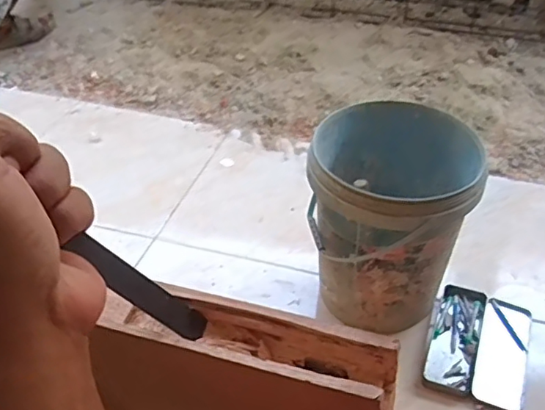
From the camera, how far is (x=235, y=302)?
1.007 ft

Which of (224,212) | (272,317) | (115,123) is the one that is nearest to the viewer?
(272,317)

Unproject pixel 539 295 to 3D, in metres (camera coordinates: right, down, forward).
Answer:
(0.602, 0.204, 1.159)

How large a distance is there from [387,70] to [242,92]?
1.695ft

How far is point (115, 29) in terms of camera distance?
2.13m

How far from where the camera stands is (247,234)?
52.79 inches

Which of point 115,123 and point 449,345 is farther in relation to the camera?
point 115,123

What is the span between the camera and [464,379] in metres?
0.99

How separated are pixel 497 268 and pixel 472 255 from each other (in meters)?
0.07

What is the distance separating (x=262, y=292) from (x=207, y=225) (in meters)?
0.25

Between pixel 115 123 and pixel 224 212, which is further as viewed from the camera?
pixel 115 123

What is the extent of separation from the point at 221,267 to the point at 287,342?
97.7cm

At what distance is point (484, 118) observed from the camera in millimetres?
1667

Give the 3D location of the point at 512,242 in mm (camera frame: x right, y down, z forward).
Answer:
(590, 96, 1289)

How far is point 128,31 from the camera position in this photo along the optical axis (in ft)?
6.96

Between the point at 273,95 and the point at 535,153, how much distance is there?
0.82 meters

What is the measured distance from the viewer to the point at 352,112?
3.519ft

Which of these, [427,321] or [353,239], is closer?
[353,239]

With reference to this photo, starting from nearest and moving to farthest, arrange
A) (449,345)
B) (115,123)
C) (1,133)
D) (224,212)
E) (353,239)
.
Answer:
(1,133) < (353,239) < (449,345) < (224,212) < (115,123)

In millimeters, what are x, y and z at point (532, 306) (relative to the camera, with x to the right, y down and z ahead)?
(571, 224, 1130)

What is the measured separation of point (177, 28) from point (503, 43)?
1200 mm

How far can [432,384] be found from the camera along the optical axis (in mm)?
990

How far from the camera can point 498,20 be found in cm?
224.9
